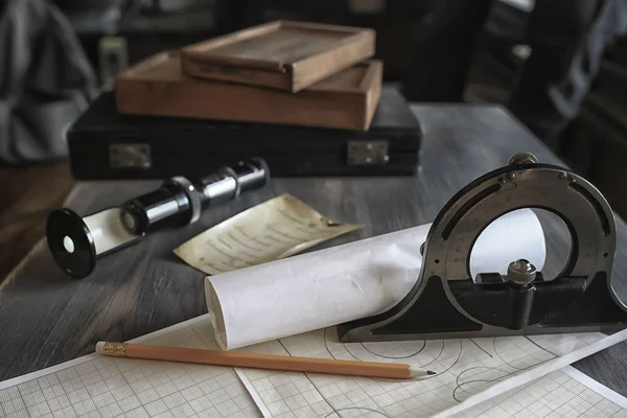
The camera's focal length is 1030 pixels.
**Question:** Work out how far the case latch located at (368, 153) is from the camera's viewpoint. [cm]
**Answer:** approx. 82.3 centimeters

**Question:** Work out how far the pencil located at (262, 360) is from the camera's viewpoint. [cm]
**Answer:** approx. 58.4 centimeters

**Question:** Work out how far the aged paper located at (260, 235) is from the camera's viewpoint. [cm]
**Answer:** approx. 72.3 centimeters

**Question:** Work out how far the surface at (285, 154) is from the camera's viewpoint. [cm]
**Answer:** approx. 81.8 centimeters

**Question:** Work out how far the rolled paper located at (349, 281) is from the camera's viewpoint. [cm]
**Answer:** approx. 60.3 centimeters

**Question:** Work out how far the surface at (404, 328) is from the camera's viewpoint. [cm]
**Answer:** approx. 60.6 centimeters

